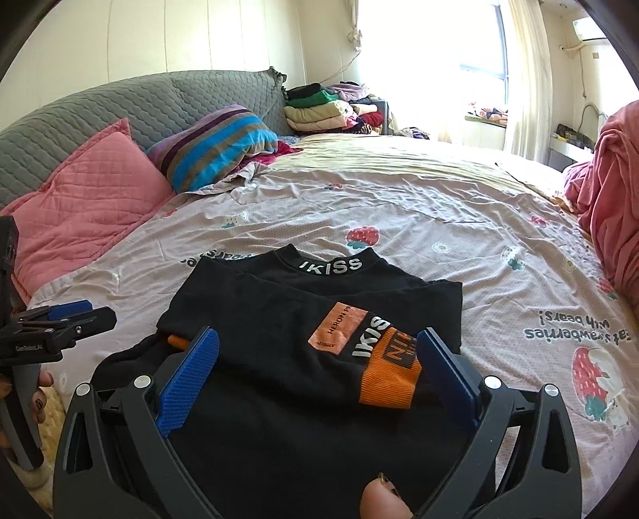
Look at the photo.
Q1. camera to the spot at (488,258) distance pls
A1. 0.352 m

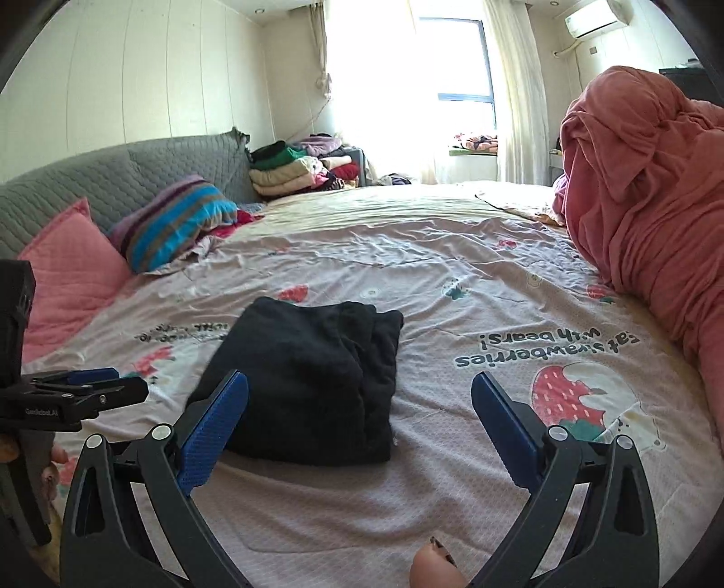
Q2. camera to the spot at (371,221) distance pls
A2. 0.905 m

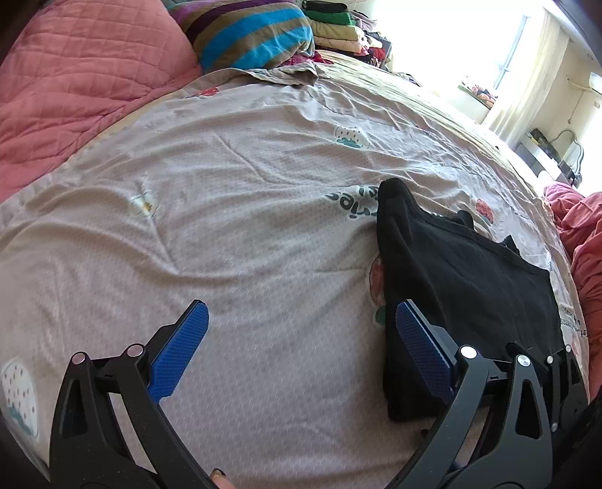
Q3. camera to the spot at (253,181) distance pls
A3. 0.227 m

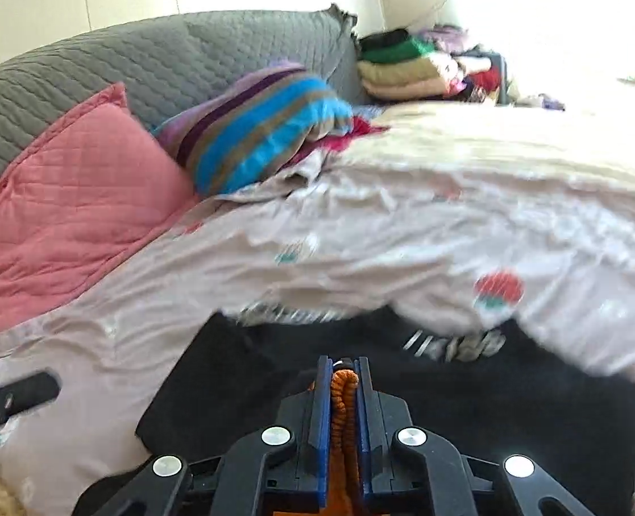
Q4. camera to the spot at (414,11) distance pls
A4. 2.148 m

